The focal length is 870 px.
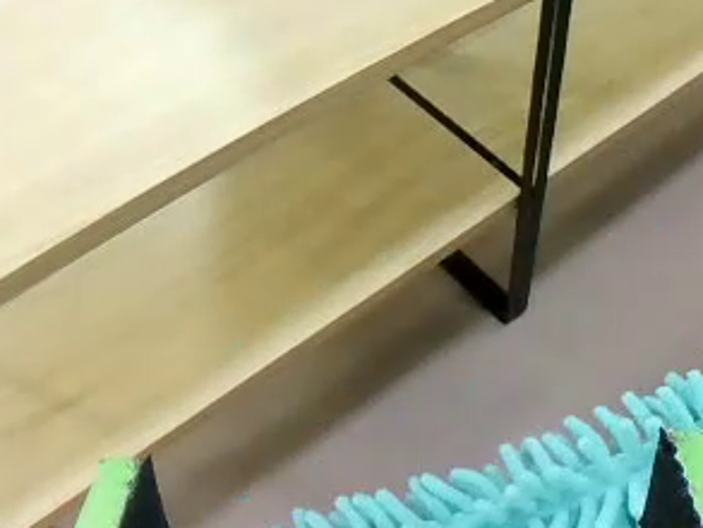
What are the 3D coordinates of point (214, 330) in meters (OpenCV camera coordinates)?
(-0.084, 0.040, 0.526)

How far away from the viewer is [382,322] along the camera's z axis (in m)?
0.71

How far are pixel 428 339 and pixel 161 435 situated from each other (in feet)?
0.90

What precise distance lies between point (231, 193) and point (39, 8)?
196 mm

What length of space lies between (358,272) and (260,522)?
8.26 inches

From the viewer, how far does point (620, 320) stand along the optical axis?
2.279ft

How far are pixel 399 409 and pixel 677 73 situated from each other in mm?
342

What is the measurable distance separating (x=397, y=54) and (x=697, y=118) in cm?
53.5

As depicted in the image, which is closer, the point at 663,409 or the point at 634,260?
the point at 663,409

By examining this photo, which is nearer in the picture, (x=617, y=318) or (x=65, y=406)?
(x=65, y=406)

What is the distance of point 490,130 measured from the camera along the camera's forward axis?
2.010 feet

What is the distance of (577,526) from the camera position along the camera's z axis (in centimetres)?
33.1

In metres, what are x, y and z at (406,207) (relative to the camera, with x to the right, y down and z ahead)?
(0.036, -0.037, 0.575)

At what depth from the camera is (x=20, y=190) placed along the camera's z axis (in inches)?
14.32

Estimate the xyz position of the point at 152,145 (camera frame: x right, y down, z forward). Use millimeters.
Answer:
(-88, -52, 373)

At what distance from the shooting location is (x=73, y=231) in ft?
1.14

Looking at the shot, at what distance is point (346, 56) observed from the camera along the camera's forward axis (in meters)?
0.40

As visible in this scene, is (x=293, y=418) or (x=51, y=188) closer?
(x=51, y=188)

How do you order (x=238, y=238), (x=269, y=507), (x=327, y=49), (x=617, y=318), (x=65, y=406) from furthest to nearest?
(x=617, y=318)
(x=269, y=507)
(x=238, y=238)
(x=65, y=406)
(x=327, y=49)

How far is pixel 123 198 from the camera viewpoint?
0.36 meters

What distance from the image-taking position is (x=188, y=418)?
49.4 centimetres

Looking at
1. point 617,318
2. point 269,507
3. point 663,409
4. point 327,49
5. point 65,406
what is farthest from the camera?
point 617,318

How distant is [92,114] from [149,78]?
0.03m
